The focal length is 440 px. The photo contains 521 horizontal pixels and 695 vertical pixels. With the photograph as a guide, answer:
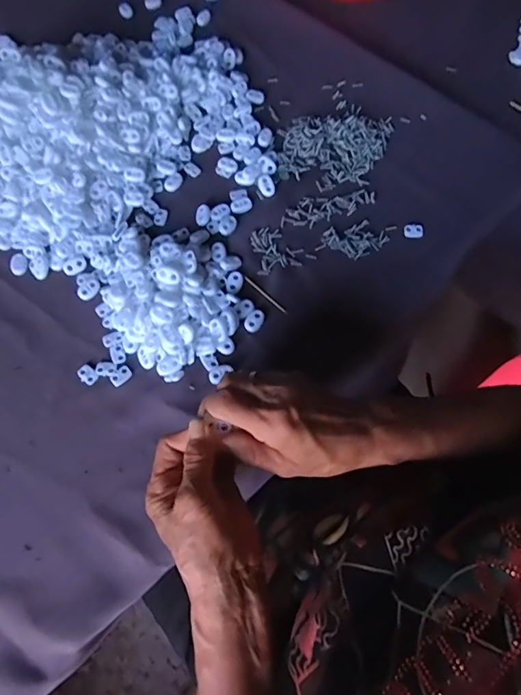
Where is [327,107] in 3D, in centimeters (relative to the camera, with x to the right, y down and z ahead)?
(7.8, -28.2, 51.8)

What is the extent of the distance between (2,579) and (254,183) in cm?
42.5

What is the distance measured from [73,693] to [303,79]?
1002mm

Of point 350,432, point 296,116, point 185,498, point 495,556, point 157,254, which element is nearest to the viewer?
point 495,556

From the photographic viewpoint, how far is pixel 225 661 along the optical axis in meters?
0.267

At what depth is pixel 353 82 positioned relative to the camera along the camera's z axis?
0.526m

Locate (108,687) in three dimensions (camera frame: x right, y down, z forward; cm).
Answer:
(-25.7, 57.4, 74.4)

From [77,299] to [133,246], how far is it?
75 millimetres

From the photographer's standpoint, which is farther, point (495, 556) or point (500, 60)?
point (500, 60)

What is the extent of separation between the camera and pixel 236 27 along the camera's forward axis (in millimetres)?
566

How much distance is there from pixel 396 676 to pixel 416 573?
5.5cm

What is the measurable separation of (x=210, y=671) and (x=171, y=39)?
2.127 ft

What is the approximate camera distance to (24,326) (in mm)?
419

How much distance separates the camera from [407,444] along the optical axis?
0.315 m

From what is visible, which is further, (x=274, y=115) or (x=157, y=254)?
(x=274, y=115)

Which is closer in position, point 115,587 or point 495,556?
point 495,556

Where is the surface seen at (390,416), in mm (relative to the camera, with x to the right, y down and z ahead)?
(96, 51, 324)

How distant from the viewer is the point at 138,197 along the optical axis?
1.501 feet

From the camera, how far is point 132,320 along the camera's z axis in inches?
15.72

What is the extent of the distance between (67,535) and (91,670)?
0.585 meters

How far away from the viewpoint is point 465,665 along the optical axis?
0.202m

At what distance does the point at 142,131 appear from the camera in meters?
0.473

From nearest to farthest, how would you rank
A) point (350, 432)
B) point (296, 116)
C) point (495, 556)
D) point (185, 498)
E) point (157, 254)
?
point (495, 556)
point (185, 498)
point (350, 432)
point (157, 254)
point (296, 116)
